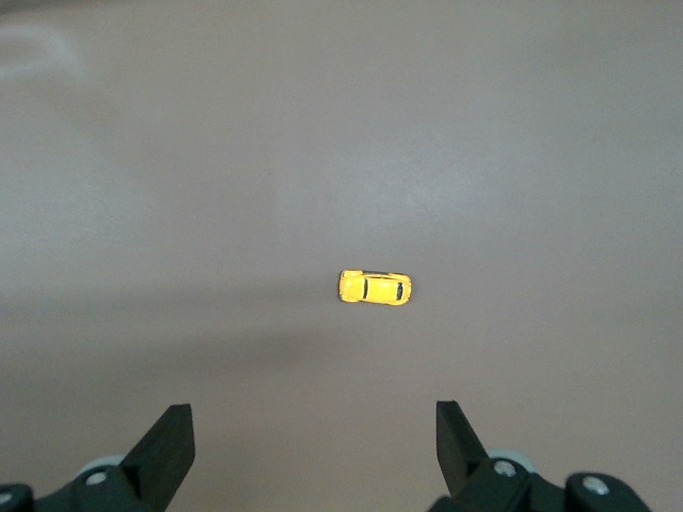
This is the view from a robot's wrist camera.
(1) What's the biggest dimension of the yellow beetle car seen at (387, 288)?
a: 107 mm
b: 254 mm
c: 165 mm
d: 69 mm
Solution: a
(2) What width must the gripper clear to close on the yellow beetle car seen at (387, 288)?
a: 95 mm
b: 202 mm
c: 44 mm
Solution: c
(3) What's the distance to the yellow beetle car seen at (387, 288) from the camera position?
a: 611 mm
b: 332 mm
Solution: a
